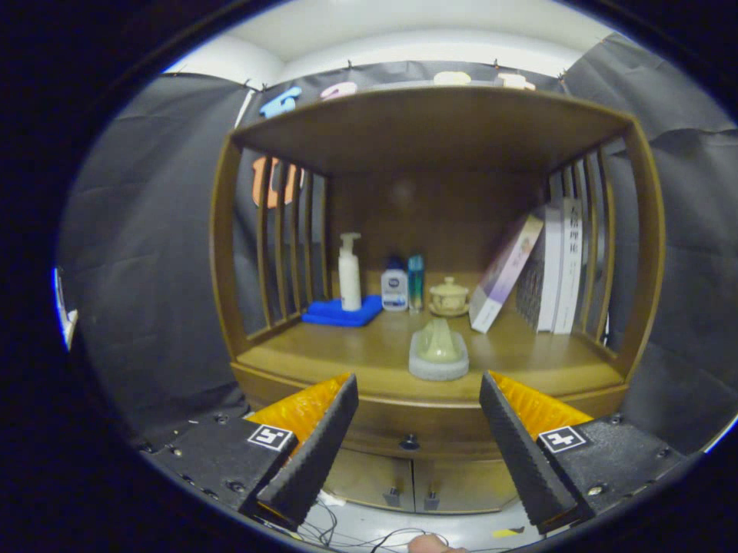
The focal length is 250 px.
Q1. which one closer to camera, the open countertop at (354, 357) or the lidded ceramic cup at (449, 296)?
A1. the open countertop

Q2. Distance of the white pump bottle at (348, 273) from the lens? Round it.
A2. about 0.53 metres

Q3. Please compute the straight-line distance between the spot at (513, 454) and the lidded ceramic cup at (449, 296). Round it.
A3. about 0.42 metres

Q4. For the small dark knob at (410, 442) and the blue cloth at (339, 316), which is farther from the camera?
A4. the blue cloth

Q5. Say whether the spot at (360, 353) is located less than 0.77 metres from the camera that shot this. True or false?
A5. true

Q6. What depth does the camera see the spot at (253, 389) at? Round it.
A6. about 0.30 metres

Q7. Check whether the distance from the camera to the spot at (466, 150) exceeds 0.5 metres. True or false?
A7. false

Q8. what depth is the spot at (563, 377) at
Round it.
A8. about 0.20 metres

